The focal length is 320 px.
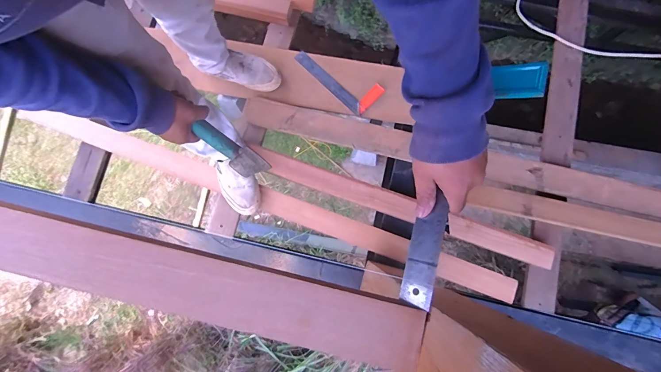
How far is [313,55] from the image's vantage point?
1099 millimetres

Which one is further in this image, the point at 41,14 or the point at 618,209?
the point at 618,209

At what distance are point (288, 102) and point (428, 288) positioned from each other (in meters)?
0.804

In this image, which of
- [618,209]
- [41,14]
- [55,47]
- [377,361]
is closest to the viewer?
[41,14]

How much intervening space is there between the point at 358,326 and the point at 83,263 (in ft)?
1.051

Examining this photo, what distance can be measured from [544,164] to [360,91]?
62.5 centimetres

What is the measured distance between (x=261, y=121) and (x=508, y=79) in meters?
0.802

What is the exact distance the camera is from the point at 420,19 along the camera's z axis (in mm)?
295

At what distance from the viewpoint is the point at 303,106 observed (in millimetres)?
1026

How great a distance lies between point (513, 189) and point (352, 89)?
606mm

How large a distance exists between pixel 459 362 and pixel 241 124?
958 millimetres

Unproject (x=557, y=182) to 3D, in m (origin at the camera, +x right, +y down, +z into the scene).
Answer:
(0.701, -0.010, 1.000)

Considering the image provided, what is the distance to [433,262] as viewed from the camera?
0.374m

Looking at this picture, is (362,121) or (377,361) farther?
(362,121)

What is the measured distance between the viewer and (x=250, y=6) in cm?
107.5

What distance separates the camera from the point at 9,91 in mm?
357

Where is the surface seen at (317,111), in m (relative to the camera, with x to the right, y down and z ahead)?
(-0.040, -0.236, 1.031)

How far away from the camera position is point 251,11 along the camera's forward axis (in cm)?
108.0

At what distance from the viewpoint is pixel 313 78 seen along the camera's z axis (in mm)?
1054

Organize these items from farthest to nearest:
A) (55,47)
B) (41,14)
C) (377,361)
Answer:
1. (55,47)
2. (377,361)
3. (41,14)

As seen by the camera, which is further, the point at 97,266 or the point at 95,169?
the point at 95,169

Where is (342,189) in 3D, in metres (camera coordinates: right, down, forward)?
(0.038, 0.012, 1.002)

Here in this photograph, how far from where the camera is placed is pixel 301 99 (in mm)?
1028
